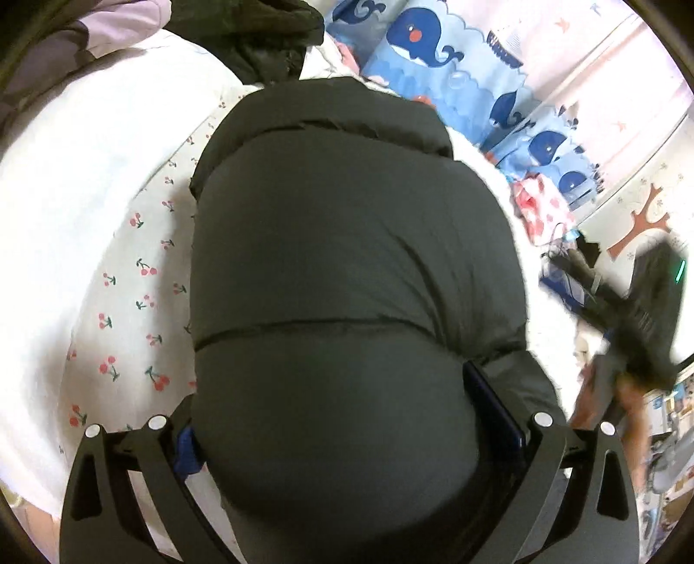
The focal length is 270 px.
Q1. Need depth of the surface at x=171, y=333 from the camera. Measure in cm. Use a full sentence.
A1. In camera coordinates, the surface at x=171, y=333 has a depth of 15.6 cm.

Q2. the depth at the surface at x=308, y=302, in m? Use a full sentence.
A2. The surface at x=308, y=302 sits 0.084 m from the camera.

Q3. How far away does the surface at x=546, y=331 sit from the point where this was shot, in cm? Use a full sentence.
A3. Seen from the camera, the surface at x=546, y=331 lies at a depth of 52.1 cm.

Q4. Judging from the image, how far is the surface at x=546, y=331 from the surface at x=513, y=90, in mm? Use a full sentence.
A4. The straight-line distance between the surface at x=546, y=331 and the surface at x=513, y=90 is 1016 mm.

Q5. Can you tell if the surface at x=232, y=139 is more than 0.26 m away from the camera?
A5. No

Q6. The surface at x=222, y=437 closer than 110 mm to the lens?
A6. Yes

